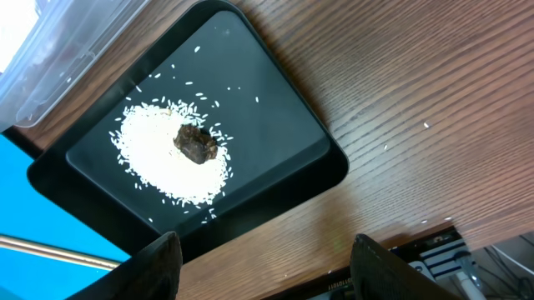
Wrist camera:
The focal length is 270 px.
| the black tray seen at 77,175 separation from fingertips | 11.7 in |
